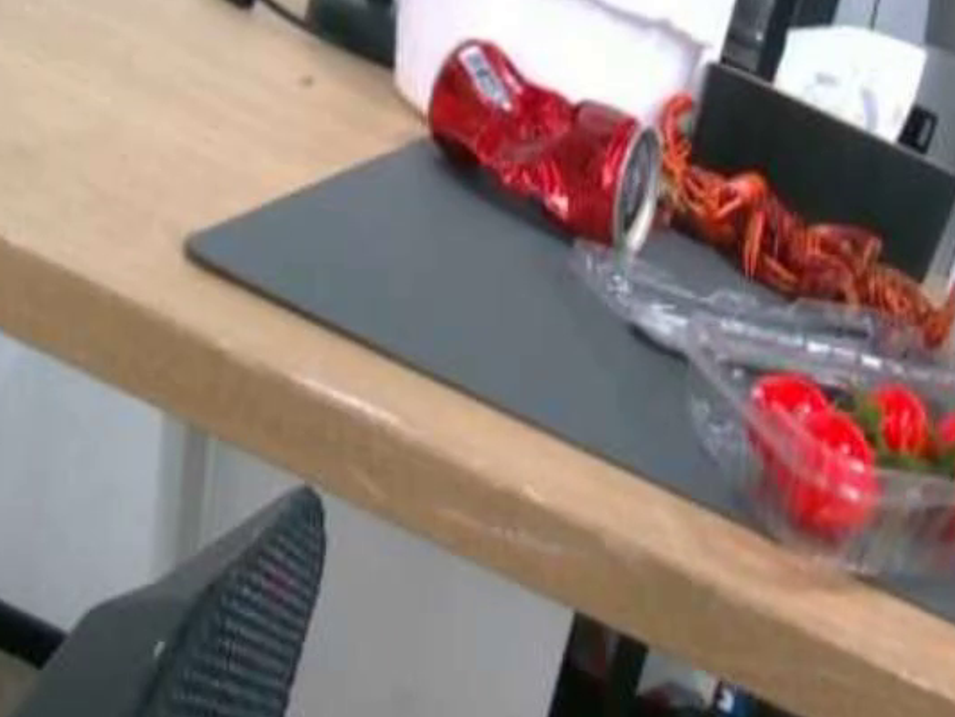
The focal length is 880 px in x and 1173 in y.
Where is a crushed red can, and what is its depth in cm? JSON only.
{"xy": [579, 158], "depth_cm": 42.5}
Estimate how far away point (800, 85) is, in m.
0.77
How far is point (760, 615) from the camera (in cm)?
23.4
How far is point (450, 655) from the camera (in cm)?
102.8
